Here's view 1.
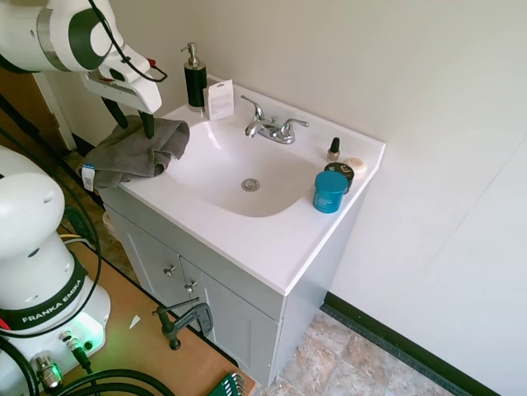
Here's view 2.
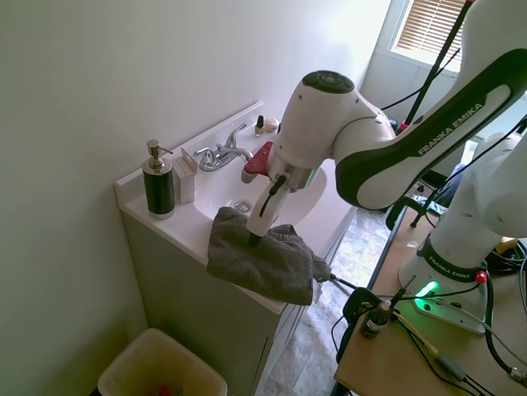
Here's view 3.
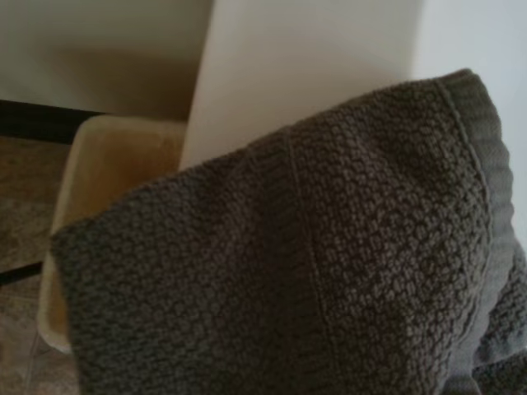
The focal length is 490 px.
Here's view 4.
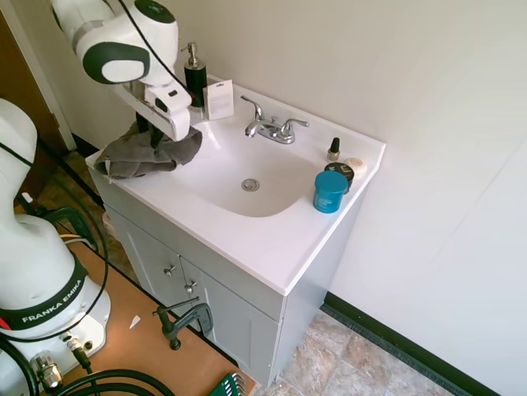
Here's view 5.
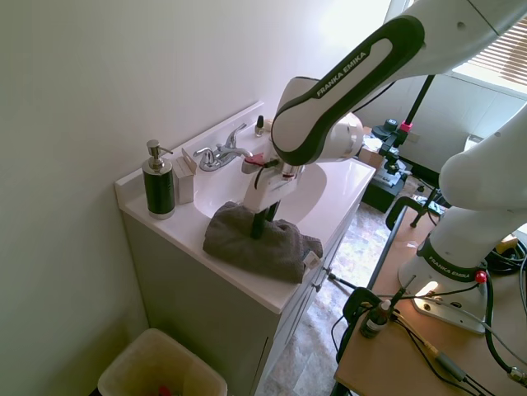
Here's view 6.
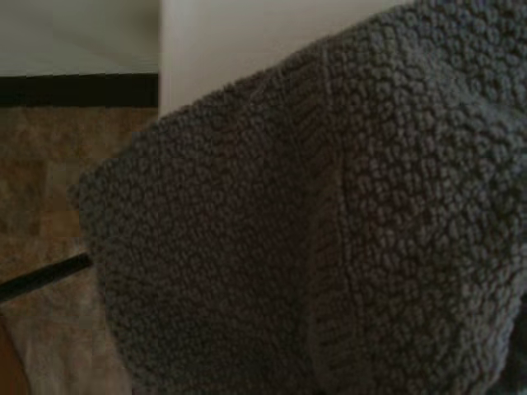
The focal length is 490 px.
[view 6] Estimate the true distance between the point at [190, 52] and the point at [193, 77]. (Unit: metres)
0.012 meters
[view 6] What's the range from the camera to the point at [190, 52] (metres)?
0.236 meters
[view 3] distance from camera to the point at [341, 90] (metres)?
0.277 meters
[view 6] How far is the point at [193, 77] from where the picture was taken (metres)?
0.235 meters
